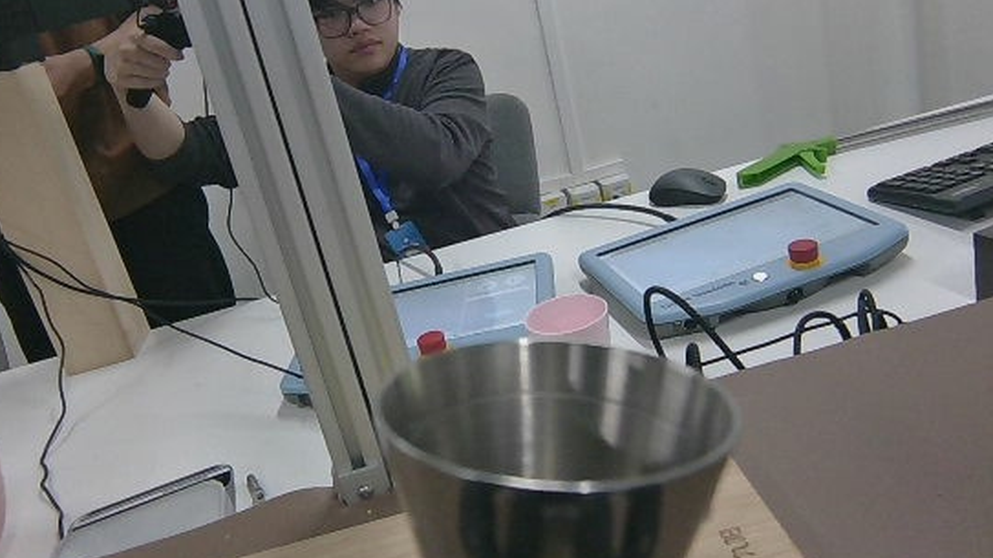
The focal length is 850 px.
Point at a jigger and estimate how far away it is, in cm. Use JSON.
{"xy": [556, 467], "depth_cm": 17.2}
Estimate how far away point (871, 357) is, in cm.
54.4
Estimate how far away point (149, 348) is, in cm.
115.9
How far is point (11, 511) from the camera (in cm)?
83.4
